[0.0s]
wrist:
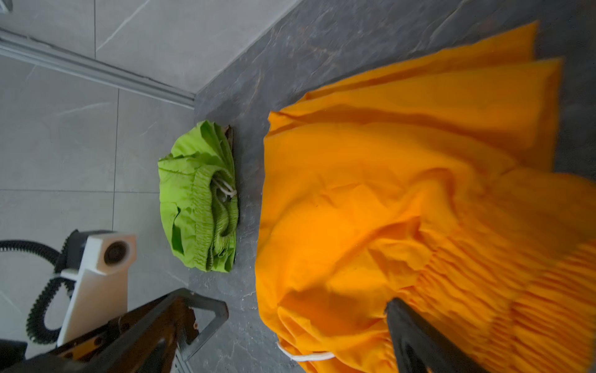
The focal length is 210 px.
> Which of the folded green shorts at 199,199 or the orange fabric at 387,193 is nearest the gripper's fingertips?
the orange fabric
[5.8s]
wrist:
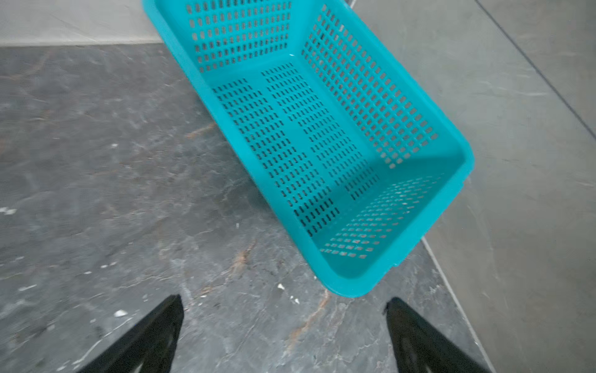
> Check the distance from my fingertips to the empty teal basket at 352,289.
8.8 cm
